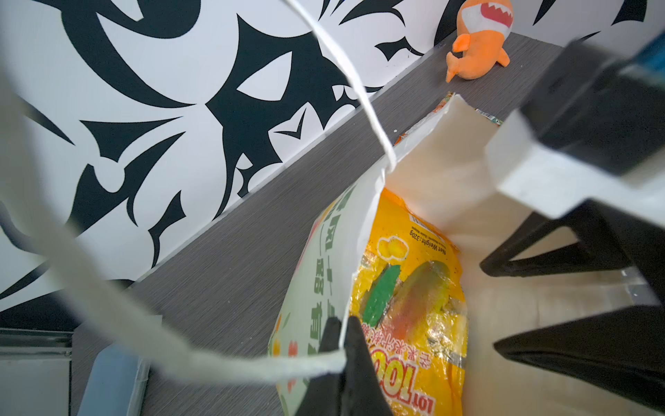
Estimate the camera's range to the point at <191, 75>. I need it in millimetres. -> About 351 millimetres.
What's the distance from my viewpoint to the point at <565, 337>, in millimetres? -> I'd say 117 millimetres.
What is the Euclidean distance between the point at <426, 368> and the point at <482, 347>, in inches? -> About 2.2 inches.
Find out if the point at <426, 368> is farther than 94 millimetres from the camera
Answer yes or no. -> Yes
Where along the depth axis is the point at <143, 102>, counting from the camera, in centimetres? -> The camera is 33.5 centimetres from the point at <143, 102>.
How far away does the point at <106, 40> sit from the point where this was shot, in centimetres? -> 28.1 centimetres or so.
